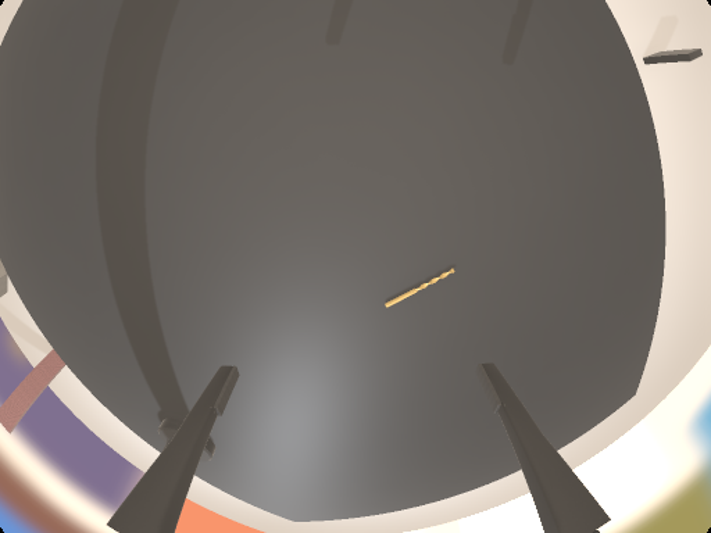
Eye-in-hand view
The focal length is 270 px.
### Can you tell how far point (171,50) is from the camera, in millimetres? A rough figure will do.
117 mm

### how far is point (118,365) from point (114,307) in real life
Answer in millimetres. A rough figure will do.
108 mm

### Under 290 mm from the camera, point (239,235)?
yes

